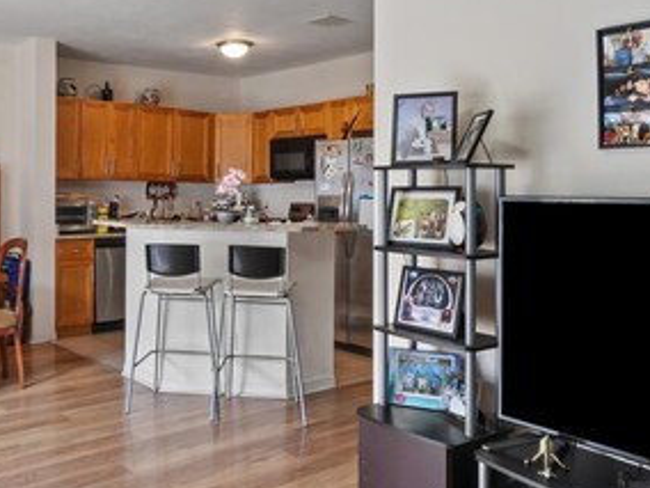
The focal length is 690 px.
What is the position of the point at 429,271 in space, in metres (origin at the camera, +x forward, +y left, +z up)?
(2.67, -0.36, -0.09)

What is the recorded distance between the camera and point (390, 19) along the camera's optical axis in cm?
296

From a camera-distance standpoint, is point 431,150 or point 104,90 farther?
point 104,90

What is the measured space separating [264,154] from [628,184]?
17.4 ft

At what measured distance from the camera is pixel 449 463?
2455mm

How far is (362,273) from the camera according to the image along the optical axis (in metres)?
6.17

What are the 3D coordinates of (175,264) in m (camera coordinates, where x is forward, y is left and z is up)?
(4.25, 0.94, -0.12)

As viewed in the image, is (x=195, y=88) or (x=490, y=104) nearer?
(x=490, y=104)

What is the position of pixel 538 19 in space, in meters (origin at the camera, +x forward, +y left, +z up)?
(2.54, -0.73, 0.80)

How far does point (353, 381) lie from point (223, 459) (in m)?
1.74

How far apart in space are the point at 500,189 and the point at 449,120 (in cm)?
30

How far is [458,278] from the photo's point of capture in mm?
2576

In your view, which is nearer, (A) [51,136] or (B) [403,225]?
(B) [403,225]

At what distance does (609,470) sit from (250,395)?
2719 mm

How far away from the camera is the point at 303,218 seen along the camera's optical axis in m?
6.98

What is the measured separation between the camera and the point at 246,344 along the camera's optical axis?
15.4 feet

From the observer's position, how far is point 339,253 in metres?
6.32

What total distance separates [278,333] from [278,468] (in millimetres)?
1248

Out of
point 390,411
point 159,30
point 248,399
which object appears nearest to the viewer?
point 390,411

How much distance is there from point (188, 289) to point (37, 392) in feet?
4.00

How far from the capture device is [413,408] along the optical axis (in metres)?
2.76

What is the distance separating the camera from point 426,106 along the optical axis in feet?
8.78

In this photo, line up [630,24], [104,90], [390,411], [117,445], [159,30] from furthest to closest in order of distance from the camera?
[104,90], [159,30], [117,445], [390,411], [630,24]
